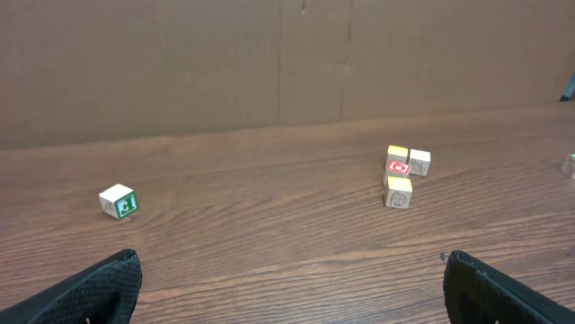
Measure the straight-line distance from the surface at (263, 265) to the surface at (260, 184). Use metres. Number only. 0.151
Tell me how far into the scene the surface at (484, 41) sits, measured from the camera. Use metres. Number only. 0.662
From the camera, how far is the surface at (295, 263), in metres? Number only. 0.310
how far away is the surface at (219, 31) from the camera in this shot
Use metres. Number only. 0.530
